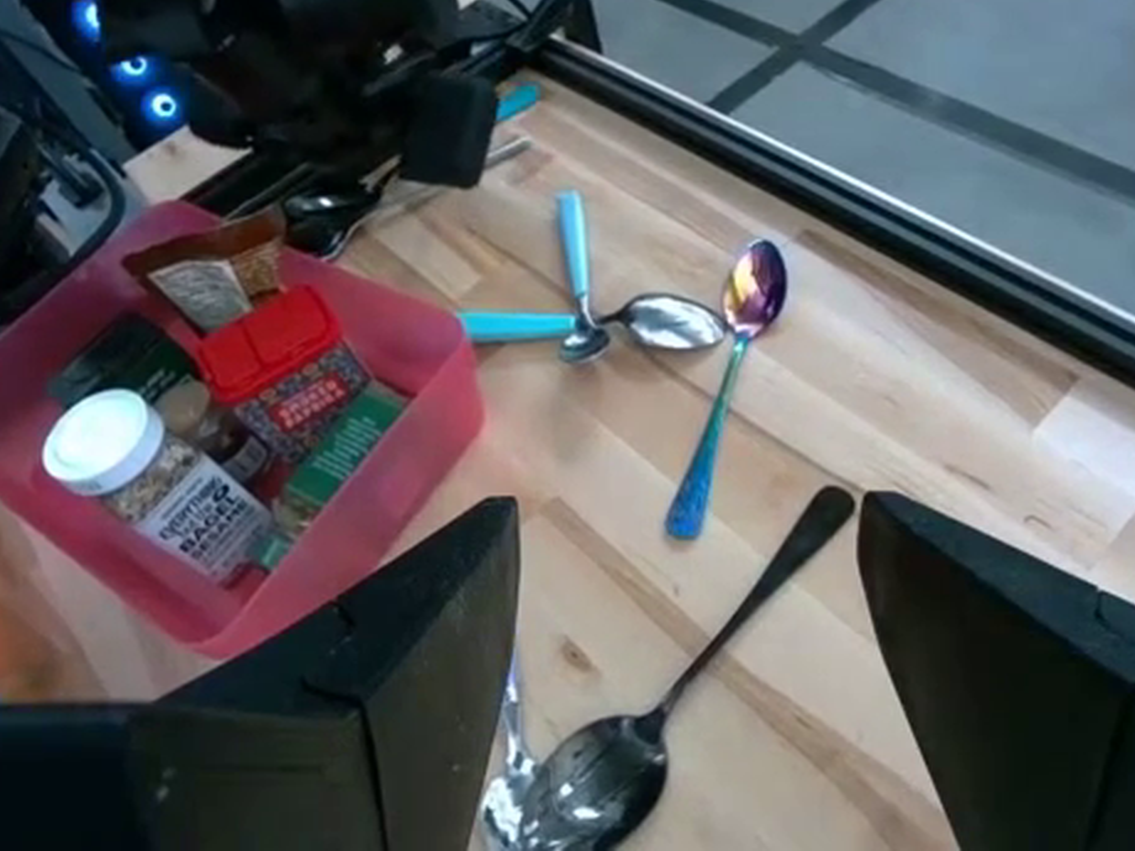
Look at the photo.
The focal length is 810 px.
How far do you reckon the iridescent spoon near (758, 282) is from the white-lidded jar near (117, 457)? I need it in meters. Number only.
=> 0.314
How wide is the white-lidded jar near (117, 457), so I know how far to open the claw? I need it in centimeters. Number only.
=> 3.9
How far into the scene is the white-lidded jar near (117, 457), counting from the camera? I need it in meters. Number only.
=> 0.320
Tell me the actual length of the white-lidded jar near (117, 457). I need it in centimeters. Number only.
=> 9.9
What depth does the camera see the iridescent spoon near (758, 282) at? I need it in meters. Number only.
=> 0.440
